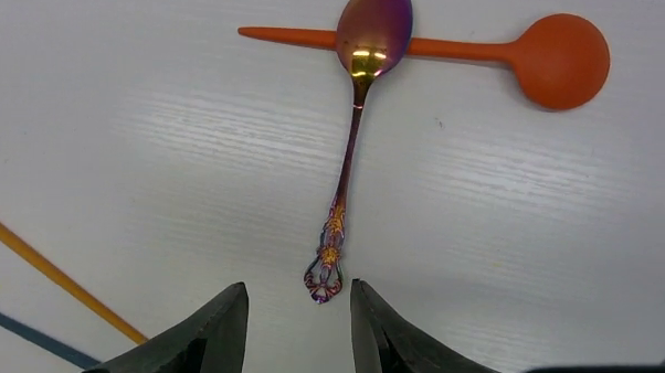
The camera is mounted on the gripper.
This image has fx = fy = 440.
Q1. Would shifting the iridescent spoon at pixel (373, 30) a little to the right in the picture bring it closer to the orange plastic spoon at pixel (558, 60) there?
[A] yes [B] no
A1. [A] yes

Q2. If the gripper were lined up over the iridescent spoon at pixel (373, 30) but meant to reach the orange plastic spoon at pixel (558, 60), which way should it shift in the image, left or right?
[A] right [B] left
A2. [A] right

